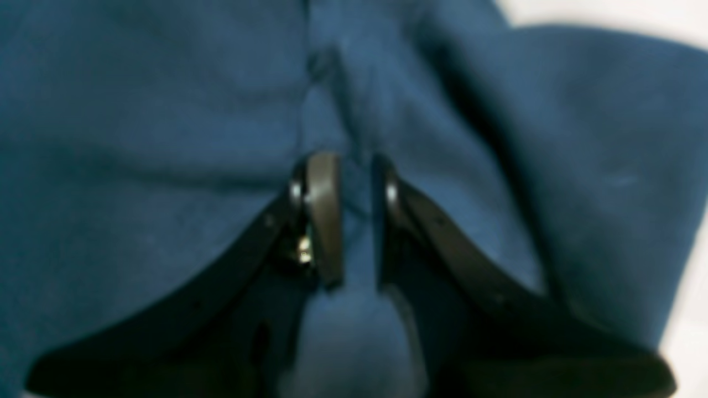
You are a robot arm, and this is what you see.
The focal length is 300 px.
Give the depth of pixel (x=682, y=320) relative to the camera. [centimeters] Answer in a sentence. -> The camera is 14.8 cm from pixel (x=682, y=320).
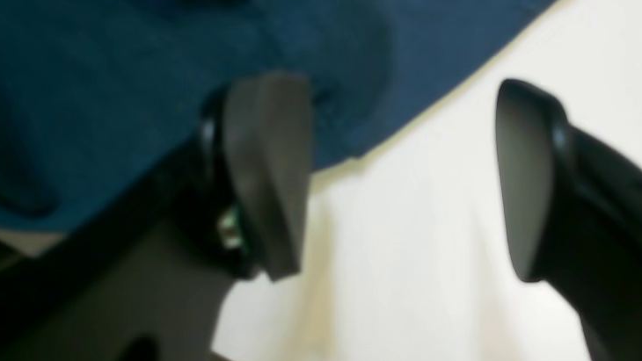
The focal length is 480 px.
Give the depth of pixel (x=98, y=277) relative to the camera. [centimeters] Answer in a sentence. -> The camera is 6.8 cm from pixel (x=98, y=277).
